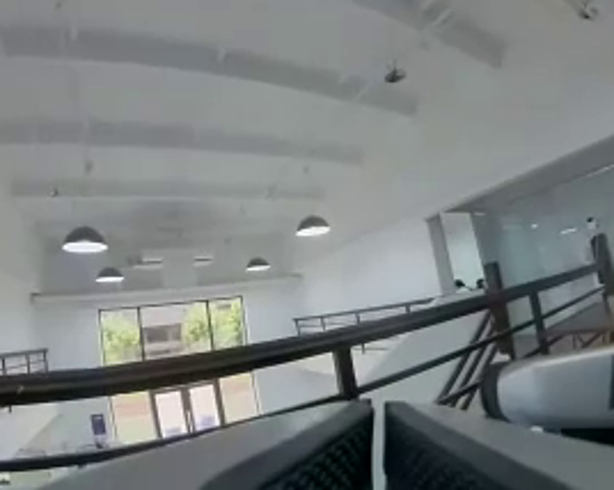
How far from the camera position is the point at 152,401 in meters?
7.00

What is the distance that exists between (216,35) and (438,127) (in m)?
3.12

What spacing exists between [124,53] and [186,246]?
167.16 inches

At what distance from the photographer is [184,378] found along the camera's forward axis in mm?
977

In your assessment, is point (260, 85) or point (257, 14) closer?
point (257, 14)

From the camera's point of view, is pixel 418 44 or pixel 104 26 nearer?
pixel 104 26

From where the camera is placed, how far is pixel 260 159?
549.5cm

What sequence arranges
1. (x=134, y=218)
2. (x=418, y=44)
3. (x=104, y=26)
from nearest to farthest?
(x=104, y=26), (x=418, y=44), (x=134, y=218)

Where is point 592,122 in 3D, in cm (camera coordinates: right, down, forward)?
(282.1, -125.2, 260.2)

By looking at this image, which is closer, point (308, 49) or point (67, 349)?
point (308, 49)

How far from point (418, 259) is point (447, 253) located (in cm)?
48.1

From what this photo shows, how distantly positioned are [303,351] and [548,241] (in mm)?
5242

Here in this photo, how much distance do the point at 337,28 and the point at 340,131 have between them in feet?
7.00

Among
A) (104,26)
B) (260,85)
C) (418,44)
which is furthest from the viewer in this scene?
(260,85)

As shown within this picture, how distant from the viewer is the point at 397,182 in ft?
17.75

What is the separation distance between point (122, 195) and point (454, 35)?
5328 millimetres

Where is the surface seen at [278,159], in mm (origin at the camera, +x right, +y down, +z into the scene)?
(-482, -1379, 5512)

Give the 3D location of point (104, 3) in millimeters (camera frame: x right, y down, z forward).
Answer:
(-1866, -2063, 2522)

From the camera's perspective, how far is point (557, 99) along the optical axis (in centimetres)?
288.4

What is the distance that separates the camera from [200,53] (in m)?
3.38

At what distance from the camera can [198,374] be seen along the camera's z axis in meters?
0.99

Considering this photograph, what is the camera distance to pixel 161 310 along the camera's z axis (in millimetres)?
6464

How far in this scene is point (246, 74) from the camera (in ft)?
11.86
